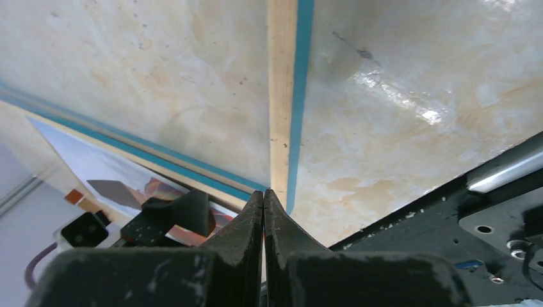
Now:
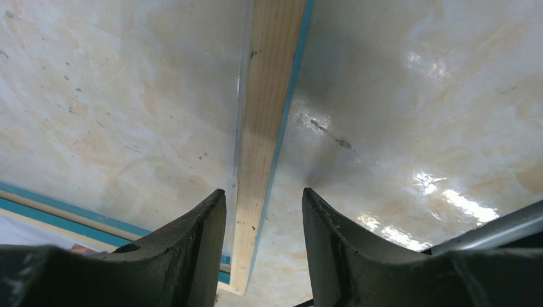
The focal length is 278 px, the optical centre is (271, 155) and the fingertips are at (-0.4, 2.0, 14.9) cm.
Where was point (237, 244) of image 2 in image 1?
[273, 164]
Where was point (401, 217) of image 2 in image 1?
[430, 136]
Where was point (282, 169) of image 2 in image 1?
[311, 88]
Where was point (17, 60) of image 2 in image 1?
[102, 4]
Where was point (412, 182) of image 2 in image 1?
[436, 94]
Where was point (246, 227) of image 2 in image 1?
[279, 144]
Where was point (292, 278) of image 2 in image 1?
[330, 212]
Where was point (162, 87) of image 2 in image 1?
[206, 14]
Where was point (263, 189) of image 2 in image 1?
[289, 102]
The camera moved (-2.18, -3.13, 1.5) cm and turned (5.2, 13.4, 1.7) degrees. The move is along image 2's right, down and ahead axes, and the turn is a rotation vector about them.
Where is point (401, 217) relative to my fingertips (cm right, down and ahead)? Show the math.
Match in image 1: (430, 136)
Lens distortion: small
Corrected for the turn = (430, 136) rotated by (-5.2, -13.4, -1.7) degrees = (352, 159)
Shift in y = 159 - 217 = -58 px
Pixels from centre = 159 - 155 = 4 px
Depth = (focal length * move down - pixels from centre * move ahead) / shift = (278 * (-3.13) - 4 * 1.5) / (-58) = (-870.14 - 6) / (-58) = -876.14 / (-58) = 15.1 cm
Right of the camera = (x - centre x) * depth / focal length = (401 - 271) * 15.1 / 278 = 7.1 cm
Down from the camera = (y - centre y) * depth / focal length = (217 - 155) * 15.1 / 278 = 3.4 cm
From the fingertips = (right, down, depth) - fingertips = (7.1, 3.4, 15.1) - (-0.4, 2.0, 14.9) = (7.5, 1.4, 0.2) cm
Would closing now pinch that exact spot? no
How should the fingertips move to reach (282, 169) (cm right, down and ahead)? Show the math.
Match in image 1: (311, 88)
Lens distortion: small
Corrected for the turn = (311, 88) rotated by (-5.2, -13.4, -1.7) degrees = (244, 114)
Shift in y = 114 - 169 = -55 px
Pixels from centre = 114 - 155 = -41 px
Depth = (focal length * move down - pixels from centre * move ahead) / shift = (278 * (-3.13) - (-41) * 1.5) / (-55) = (-870.14 - (-61.5)) / (-55) = -808.64 / (-55) = 14.7 cm
Right of the camera = (x - centre x) * depth / focal length = (282 - 271) * 14.7 / 278 = 0.6 cm
Down from the camera = (y - centre y) * depth / focal length = (169 - 155) * 14.7 / 278 = 0.7 cm
From the fingertips = (right, down, depth) - fingertips = (0.6, 0.7, 14.7) - (-0.4, 2.0, 14.9) = (1.0, -1.3, -0.2) cm
Would closing now pinch that exact spot? maybe
